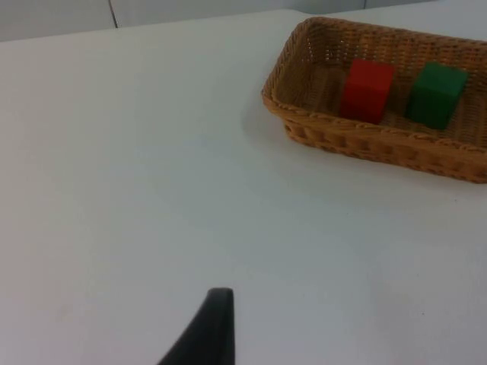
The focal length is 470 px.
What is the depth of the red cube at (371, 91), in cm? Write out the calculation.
Actual size ≈ 4.7 cm
Endpoints: (345, 85), (387, 96)
Size in the image = √((387 - 345)² + (96 - 85)²) = 43 px
Depth = focal length · actual size / size in the image = 470 · 4.7 / 43 = 51.4 cm
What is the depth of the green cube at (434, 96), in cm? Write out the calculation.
Actual size ≈ 6.7 cm
Endpoints: (424, 123), (446, 66)
Size in the image = √((446 - 424)² + (123 - 66)²) = 61 px
Depth = focal length · actual size / size in the image = 470 · 6.7 / 61 = 51.6 cm
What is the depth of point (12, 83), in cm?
64.2
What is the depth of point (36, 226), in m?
0.48
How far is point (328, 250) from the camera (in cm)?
45.5
